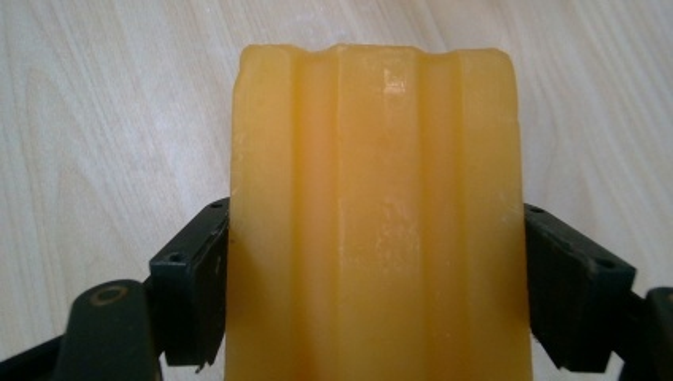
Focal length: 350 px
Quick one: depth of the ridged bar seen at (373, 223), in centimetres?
roughly 7 centimetres

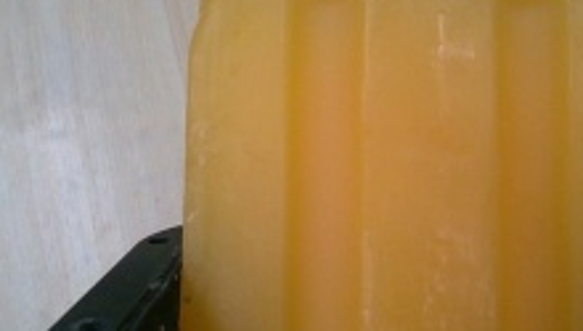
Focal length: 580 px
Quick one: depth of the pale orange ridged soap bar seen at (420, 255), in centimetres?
roughly 7 centimetres

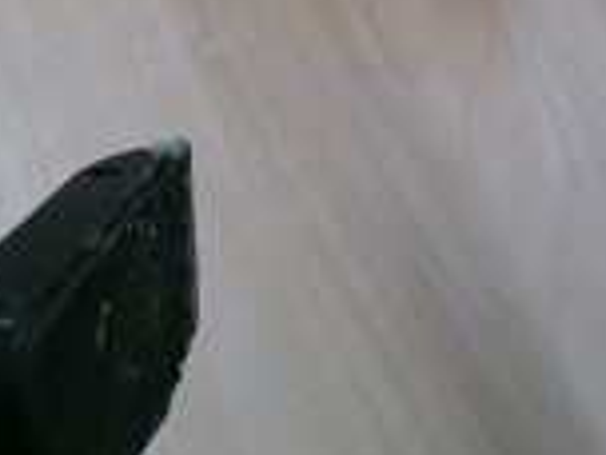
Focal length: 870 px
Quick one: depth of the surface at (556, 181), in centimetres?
roughly 20 centimetres

